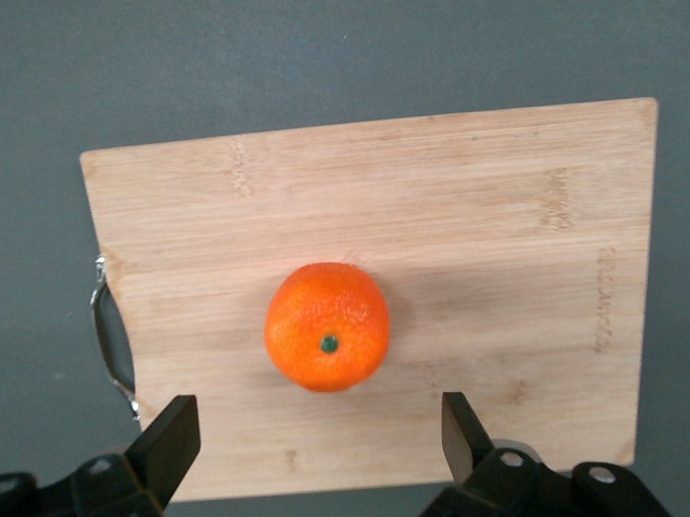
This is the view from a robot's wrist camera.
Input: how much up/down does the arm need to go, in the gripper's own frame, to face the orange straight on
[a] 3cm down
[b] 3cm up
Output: [b]
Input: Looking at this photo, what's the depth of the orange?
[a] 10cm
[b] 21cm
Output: [b]
